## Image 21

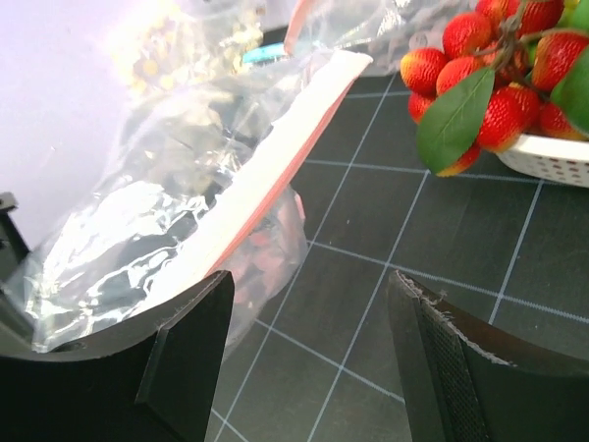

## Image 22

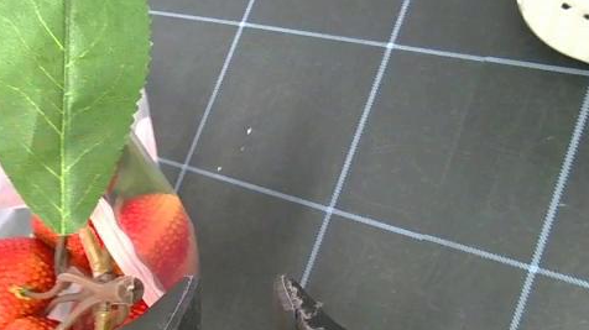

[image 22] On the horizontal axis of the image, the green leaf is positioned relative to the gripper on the left.
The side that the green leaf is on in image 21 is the right.
